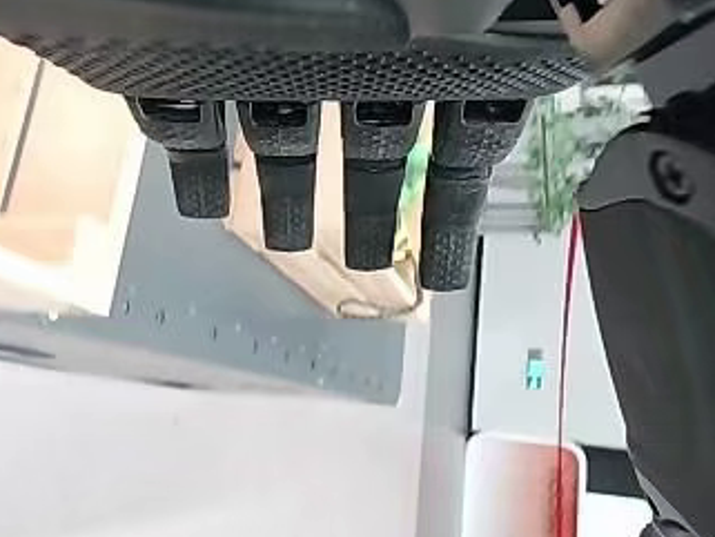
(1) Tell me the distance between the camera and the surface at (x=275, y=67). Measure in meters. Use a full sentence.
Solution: The distance from the camera to the surface at (x=275, y=67) is 0.086 m.
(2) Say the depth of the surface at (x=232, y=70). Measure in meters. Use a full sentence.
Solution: The surface at (x=232, y=70) has a depth from the camera of 0.088 m.
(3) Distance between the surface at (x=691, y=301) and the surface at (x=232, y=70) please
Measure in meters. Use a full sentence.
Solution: The Euclidean distance from the surface at (x=691, y=301) to the surface at (x=232, y=70) measures 0.060 m.
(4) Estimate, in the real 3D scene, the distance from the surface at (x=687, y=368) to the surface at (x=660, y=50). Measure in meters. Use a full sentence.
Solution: A straight line from the surface at (x=687, y=368) to the surface at (x=660, y=50) would be 0.034 m long.
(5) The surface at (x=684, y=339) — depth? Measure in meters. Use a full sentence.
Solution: The surface at (x=684, y=339) lies at roughly 0.075 m from the camera.
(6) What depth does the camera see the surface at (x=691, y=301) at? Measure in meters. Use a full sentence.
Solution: The z-distance from the camera to the surface at (x=691, y=301) is 0.072 m.
